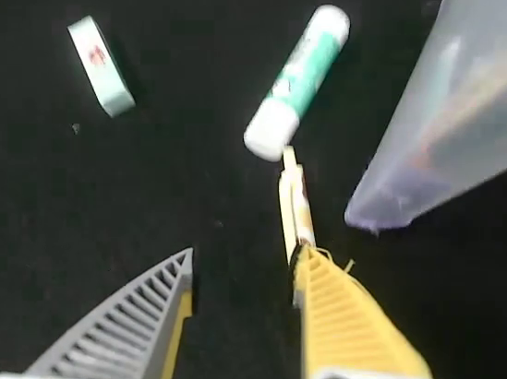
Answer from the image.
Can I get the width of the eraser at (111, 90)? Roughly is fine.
2 cm

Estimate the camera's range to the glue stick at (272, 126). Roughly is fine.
22 cm

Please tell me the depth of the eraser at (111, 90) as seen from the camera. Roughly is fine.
24 cm

